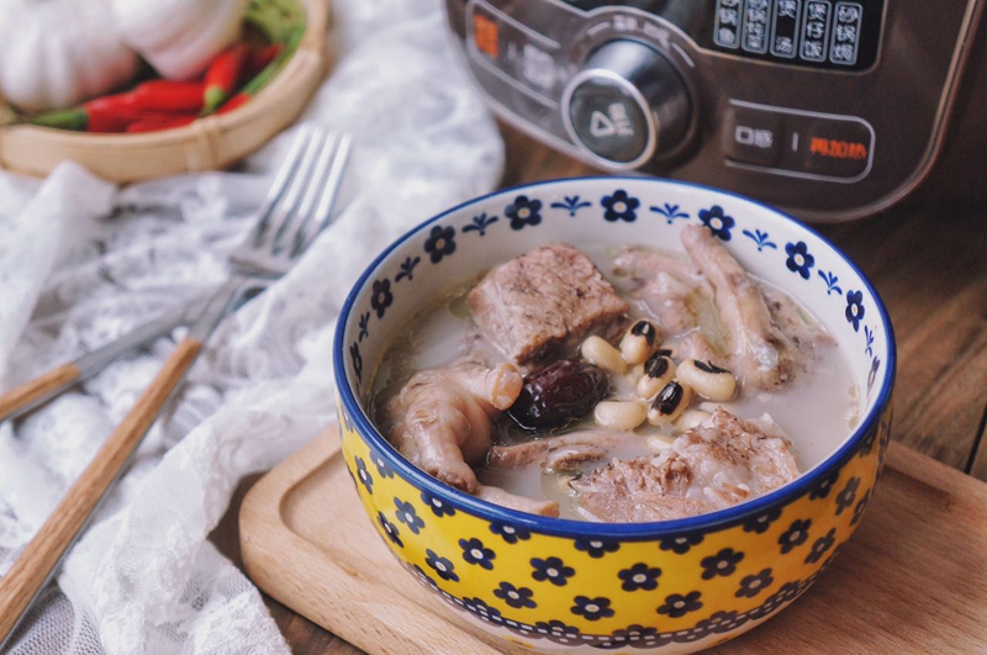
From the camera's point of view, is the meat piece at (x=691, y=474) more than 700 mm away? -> nope
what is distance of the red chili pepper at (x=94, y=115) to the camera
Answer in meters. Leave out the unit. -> 0.599
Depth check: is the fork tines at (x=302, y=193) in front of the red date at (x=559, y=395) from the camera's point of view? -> nope
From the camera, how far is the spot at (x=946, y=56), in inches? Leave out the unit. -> 17.1
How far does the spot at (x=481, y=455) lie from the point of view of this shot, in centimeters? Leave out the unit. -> 39.3
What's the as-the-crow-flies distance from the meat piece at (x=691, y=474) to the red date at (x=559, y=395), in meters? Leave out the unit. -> 0.044
